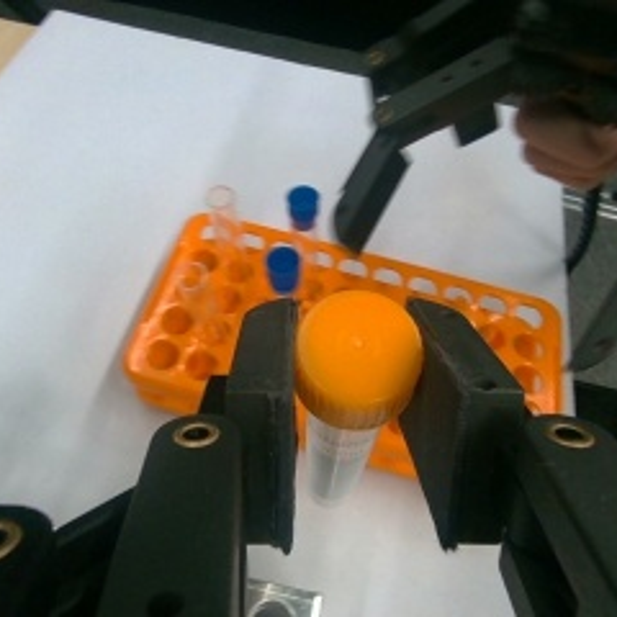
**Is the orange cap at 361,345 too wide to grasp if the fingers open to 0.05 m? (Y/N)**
N.

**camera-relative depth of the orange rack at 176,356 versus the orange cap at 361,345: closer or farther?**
Farther.

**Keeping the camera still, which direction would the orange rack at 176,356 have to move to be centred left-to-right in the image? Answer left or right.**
Right.

